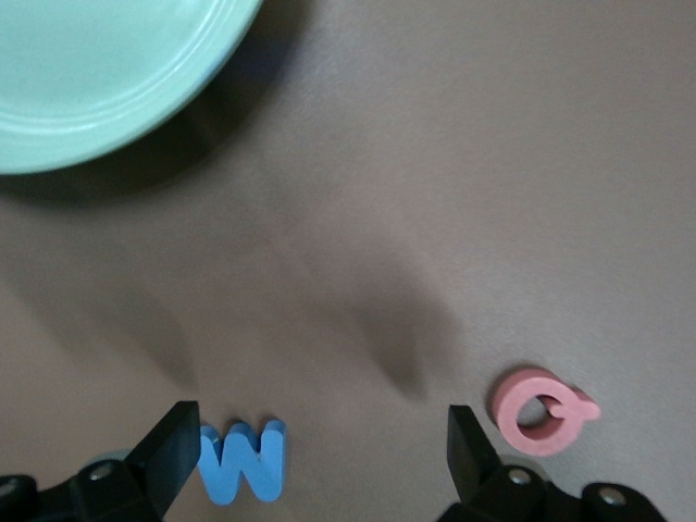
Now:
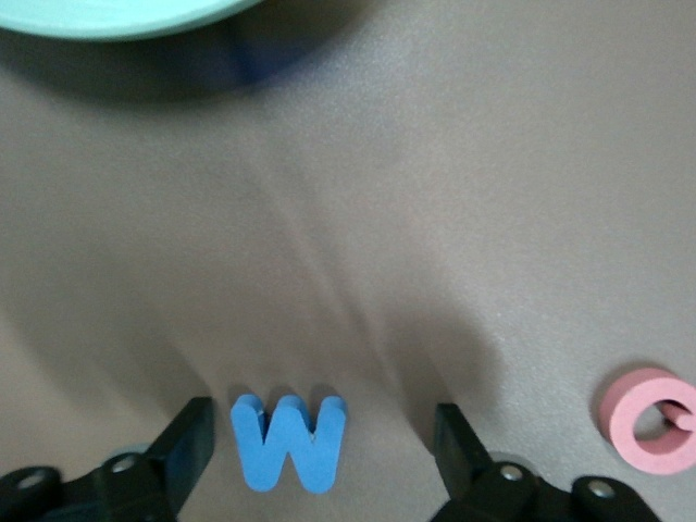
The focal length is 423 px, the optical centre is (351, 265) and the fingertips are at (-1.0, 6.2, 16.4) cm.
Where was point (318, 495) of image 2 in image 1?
[270, 502]
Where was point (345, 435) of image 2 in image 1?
[286, 451]
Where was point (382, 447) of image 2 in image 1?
[320, 457]
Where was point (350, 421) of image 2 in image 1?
[290, 439]
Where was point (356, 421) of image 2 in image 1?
[295, 438]
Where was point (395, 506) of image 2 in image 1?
[337, 506]
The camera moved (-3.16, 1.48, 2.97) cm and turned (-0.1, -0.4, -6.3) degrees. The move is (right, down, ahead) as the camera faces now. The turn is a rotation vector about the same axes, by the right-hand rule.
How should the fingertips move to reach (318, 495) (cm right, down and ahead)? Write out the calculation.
Match in image 1: (270, 502)
Lens distortion: small
Corrected for the turn = (270, 502) rotated by (0.1, 0.4, 6.3) degrees = (248, 491)
Disparity in x = 248 - 318 = -70 px
Pixels from centre = 248 - 351 = -103 px
Depth = (focal length * move right - pixels from centre * move ahead) / disparity = (423 * (-3.16) - (-103) * 2.97) / (-70) = (-1336.68 - (-305.91)) / (-70) = -1030.77 / (-70) = 14.7 cm
Right of the camera = (x - centre x) * depth / focal length = (318 - 351) * 14.7 / 423 = -1.1 cm
Down from the camera = (y - centre y) * depth / focal length = (495 - 265) * 14.7 / 423 = 8.0 cm
Offset = (right, down, depth) - fingertips = (-1.1, 8.0, 14.7) - (-1.0, 6.2, 16.4) = (-0.1, 1.8, -1.7) cm
Would the fingertips close on that exact spot? maybe
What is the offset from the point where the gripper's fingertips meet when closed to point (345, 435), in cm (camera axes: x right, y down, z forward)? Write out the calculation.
Match in image 1: (286, 451)
Lens distortion: small
Corrected for the turn = (286, 451) rotated by (0.1, 0.4, 6.3) degrees = (269, 442)
Disparity in x = 269 - 345 = -76 px
Pixels from centre = 269 - 351 = -82 px
Depth = (focal length * move right - pixels from centre * move ahead) / disparity = (423 * (-3.16) - (-82) * 2.97) / (-76) = (-1336.68 - (-243.54)) / (-76) = -1093.14 / (-76) = 14.4 cm
Right of the camera = (x - centre x) * depth / focal length = (345 - 351) * 14.4 / 423 = -0.2 cm
Down from the camera = (y - centre y) * depth / focal length = (435 - 265) * 14.4 / 423 = 5.8 cm
Offset = (right, down, depth) - fingertips = (-0.2, 5.8, 14.4) - (-1.0, 6.2, 16.4) = (0.8, -0.4, -2.0) cm
Would the fingertips close on that exact spot? yes
